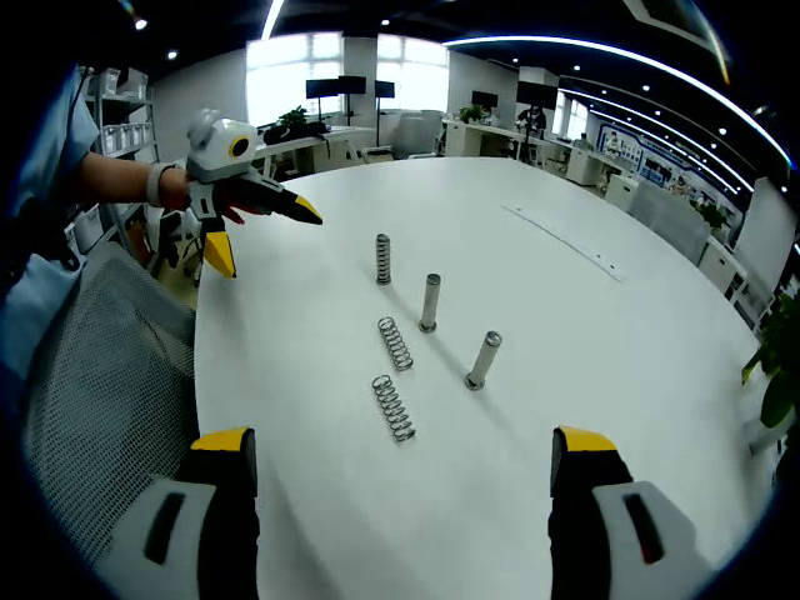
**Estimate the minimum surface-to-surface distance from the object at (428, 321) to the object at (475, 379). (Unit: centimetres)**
6.0

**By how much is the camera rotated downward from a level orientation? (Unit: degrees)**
42

